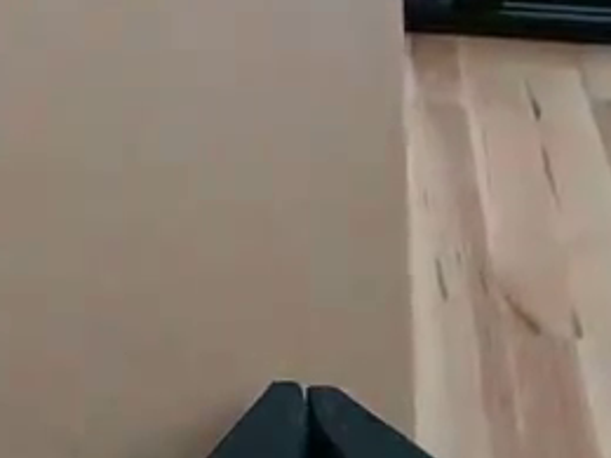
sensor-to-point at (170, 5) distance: 14.8 centimeters
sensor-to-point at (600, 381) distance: 40.5 centimeters
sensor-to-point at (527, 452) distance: 37.0 centimeters
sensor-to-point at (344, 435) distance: 8.6 centimeters
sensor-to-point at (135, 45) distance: 14.1 centimeters
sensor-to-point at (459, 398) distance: 39.0 centimeters
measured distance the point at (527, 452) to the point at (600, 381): 6.4 centimeters
